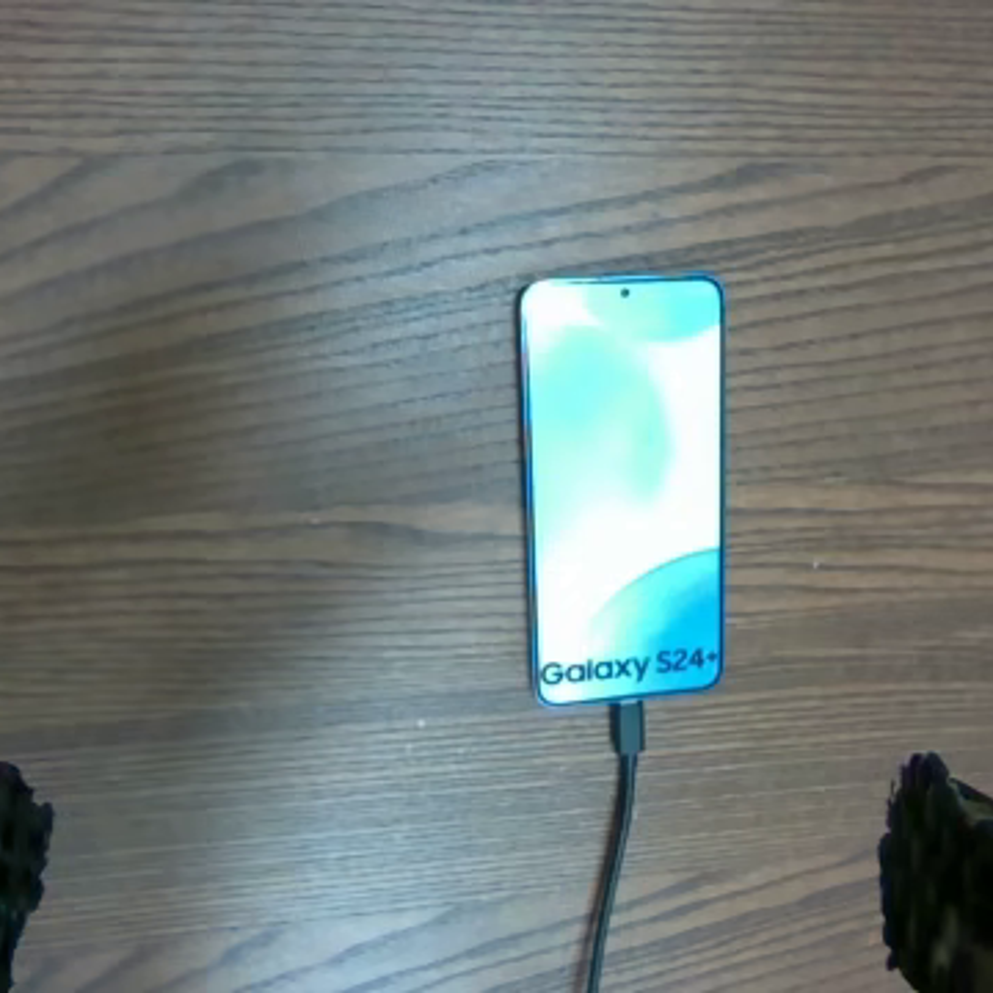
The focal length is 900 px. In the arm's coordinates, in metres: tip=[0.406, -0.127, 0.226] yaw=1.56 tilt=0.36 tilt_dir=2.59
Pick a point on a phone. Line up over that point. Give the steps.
Phone: pixel (622, 332)
Where the gripper would land: (348, 495)
Gap right in the picture ≈ 0.096 m
Gap up in the picture ≈ 0.059 m
Picture right, in the arm's axes = (cos(yaw), sin(yaw)) = (cos(1.56), sin(1.56)) = (0.011, 1.000)
Picture up, in the arm's axes = (-sin(yaw), cos(yaw)) = (-1.000, 0.011)
Move = gap right × picture right + gap up × picture up = 0.096 × (0.011, 1.000) + 0.059 × (-1.000, 0.011) = (-0.058, 0.097) m
New position = tip + move = (0.406, -0.127) + (-0.058, 0.097) = (0.348, -0.030) m
Length of the move = √((-0.058)² + 0.097²) = 0.113 m
Lined up before the move (within 0.02 m)? 0.113 ≥ 0.02, so no
